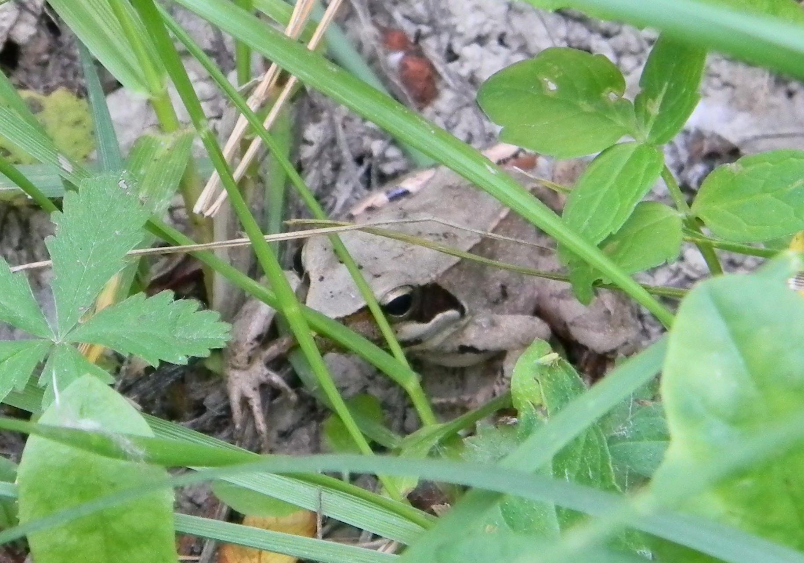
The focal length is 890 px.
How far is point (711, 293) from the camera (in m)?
0.07
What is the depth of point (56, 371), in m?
0.10
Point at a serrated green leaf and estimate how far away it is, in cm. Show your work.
Position in the image: (154, 329)
Endpoints: (70, 331), (226, 331)
Apparent size = 226 − 70 = 156 px
Actual size ≈ 1.7 cm
Distance from the camera = focal length × actual size ÷ apparent size = 890 × 1.7 ÷ 156 = 9.7 cm
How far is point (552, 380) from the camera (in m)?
0.10
